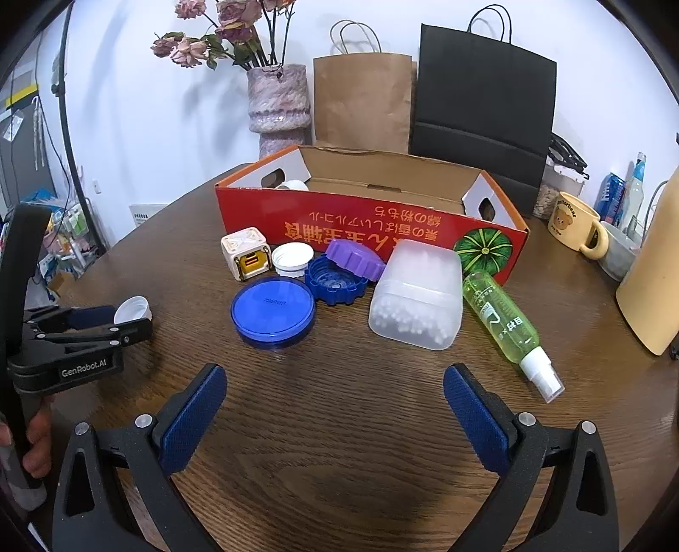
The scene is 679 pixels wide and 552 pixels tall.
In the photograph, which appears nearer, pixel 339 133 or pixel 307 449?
pixel 307 449

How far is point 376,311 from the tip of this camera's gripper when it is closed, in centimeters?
5.9

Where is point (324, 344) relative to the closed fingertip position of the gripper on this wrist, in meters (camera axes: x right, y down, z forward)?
(-0.009, 0.004, 0.056)

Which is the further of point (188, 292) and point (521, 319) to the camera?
point (188, 292)

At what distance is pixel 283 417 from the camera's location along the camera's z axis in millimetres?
143

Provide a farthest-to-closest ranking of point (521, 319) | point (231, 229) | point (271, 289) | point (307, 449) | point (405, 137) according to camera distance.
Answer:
point (405, 137)
point (231, 229)
point (271, 289)
point (521, 319)
point (307, 449)

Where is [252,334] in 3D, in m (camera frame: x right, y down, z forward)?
(-0.059, 0.033, 0.175)

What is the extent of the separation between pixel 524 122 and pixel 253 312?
490 millimetres

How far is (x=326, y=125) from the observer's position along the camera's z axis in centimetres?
46.1

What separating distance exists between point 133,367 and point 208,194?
374mm

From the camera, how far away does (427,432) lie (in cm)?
13.3

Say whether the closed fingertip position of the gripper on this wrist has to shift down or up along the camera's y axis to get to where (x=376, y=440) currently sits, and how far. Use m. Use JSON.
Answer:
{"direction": "down", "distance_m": 0.052}

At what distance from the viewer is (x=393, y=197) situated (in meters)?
0.392

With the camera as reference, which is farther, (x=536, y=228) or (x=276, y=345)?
(x=536, y=228)

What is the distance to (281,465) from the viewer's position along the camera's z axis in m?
0.120

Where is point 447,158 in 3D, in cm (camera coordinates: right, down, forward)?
(19.3, -22.4, 38.2)

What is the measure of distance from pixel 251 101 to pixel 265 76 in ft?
0.216

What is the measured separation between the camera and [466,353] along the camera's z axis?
0.576ft

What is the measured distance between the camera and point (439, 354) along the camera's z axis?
0.176 meters

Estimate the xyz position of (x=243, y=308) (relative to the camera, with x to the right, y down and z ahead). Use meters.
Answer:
(-0.070, 0.016, 0.192)

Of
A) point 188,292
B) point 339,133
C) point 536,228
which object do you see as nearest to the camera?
point 188,292

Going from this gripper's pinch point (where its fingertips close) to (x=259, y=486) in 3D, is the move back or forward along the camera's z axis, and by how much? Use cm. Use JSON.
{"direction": "back", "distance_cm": 2.1}

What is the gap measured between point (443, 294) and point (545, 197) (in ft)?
1.367

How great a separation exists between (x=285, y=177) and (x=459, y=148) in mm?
297

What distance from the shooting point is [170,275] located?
0.247 m

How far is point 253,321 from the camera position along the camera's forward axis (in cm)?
18.3

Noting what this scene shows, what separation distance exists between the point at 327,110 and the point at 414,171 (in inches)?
9.09
